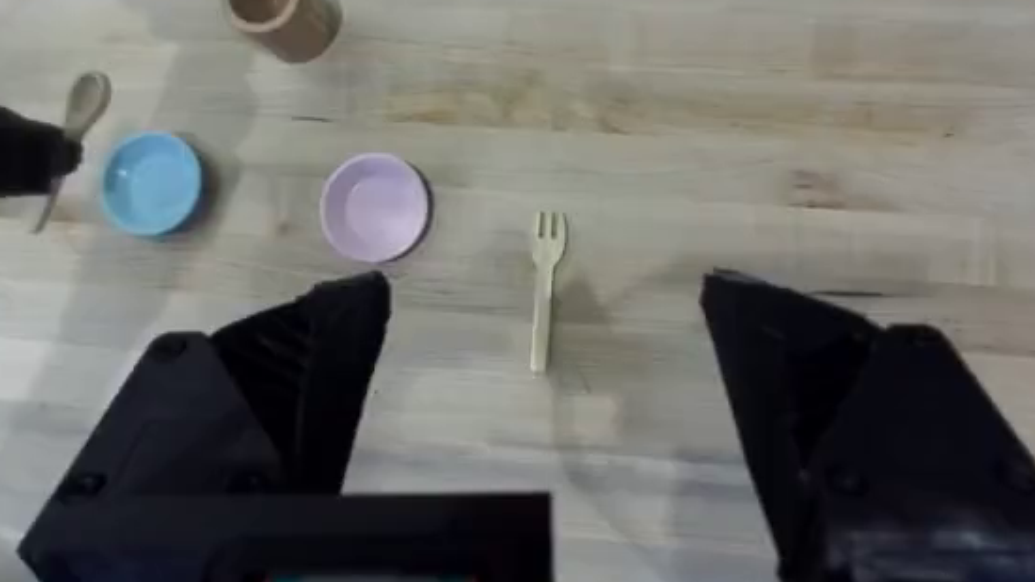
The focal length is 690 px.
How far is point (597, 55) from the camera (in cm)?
50.3
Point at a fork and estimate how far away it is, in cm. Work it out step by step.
Position in the image: (552, 221)
Opposite edges: (548, 213), (548, 351)
Apparent size = 351 − 213 = 138 px
True size ≈ 9.8 cm
Depth = focal length × true size ÷ apparent size = 690 × 9.8 ÷ 138 = 49.0 cm
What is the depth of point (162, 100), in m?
0.530
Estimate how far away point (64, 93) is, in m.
0.537
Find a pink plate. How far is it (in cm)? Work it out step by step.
Position in the image: (375, 193)
Opposite edges: (320, 207), (428, 207)
Apparent size = 428 − 320 = 108 px
True size ≈ 7.9 cm
Depth = focal length × true size ÷ apparent size = 690 × 7.9 ÷ 108 = 50.5 cm
